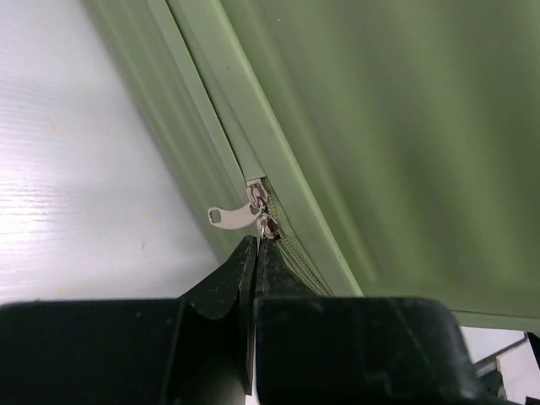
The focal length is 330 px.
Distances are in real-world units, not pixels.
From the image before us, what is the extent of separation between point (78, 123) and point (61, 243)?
0.081m

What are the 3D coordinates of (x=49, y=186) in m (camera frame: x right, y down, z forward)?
(-0.142, -0.014, 0.208)

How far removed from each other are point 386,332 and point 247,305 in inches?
2.07

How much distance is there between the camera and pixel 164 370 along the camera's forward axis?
3.2 cm

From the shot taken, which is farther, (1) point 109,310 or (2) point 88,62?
(2) point 88,62

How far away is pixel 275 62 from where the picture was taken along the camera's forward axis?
122mm

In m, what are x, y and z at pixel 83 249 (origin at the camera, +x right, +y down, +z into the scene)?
(-0.124, 0.028, 0.215)

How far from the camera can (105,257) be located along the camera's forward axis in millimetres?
222

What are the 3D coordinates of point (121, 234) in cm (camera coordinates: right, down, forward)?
(-10.5, 1.9, 23.0)

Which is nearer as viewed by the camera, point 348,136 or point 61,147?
point 348,136

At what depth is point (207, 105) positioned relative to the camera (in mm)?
130

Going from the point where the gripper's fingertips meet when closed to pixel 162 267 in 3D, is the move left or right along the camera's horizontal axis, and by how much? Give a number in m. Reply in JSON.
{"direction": "left", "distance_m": 0.075}

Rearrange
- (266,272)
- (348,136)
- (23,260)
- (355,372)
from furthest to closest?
(23,260)
(348,136)
(266,272)
(355,372)

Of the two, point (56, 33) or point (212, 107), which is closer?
point (212, 107)

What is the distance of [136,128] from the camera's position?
245 millimetres

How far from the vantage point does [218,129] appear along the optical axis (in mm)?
131

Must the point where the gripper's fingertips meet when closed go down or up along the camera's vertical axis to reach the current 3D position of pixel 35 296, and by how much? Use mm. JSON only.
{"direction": "down", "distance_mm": 38}

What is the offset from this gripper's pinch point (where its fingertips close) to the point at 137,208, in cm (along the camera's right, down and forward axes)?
(-9.2, -1.5, 8.9)

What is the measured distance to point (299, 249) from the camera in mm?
136

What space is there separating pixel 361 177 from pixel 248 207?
0.155 ft

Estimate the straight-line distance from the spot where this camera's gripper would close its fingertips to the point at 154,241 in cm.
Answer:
12.3

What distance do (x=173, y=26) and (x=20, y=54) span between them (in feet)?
0.497

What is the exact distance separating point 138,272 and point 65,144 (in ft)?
0.324

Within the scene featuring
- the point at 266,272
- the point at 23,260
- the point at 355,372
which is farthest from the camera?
the point at 23,260

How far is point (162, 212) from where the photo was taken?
24.8 cm

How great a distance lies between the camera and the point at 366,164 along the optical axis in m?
0.128

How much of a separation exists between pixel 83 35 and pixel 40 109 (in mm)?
65
